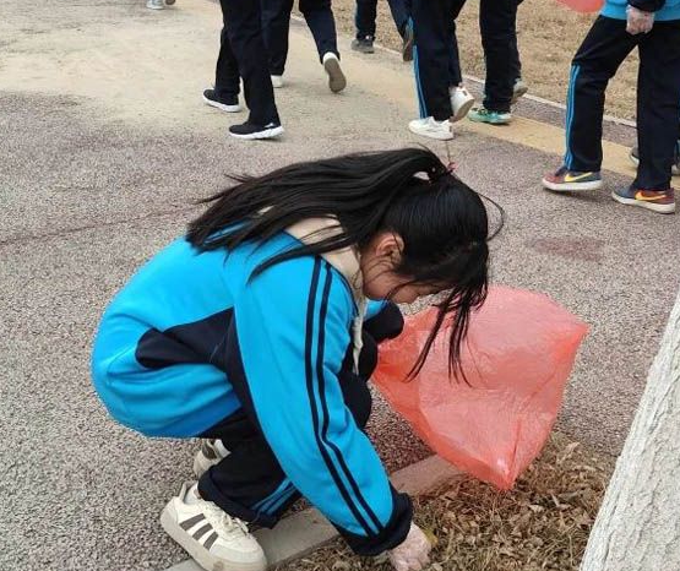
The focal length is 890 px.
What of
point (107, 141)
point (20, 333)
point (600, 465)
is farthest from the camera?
point (107, 141)

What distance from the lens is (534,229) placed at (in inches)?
155

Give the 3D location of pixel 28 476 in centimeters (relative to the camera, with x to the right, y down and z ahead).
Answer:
(-76, 47, 214)

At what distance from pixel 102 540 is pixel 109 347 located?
451mm

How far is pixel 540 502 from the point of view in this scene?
2176mm

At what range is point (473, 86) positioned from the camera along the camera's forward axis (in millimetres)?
6329

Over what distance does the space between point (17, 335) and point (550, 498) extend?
169 centimetres

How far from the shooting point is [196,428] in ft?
6.10

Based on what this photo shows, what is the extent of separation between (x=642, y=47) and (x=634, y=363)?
1.72m

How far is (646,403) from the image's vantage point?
1.20 m

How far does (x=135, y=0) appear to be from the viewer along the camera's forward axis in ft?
28.5

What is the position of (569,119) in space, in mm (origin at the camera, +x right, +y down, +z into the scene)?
(1053, -763, 4174)

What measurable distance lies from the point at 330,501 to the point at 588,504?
0.78 meters

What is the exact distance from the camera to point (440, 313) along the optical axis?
184 cm

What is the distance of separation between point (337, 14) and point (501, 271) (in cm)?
588

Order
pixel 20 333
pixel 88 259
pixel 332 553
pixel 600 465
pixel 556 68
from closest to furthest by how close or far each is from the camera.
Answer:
pixel 332 553 < pixel 600 465 < pixel 20 333 < pixel 88 259 < pixel 556 68

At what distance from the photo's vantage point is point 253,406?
67.1 inches

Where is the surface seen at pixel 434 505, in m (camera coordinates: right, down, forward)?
(0.23, 0.53, 2.14)

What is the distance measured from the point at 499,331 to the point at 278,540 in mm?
757

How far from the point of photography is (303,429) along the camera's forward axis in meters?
1.63

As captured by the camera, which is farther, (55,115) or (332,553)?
(55,115)

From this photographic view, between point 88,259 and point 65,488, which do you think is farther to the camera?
point 88,259

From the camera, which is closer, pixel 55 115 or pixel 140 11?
pixel 55 115
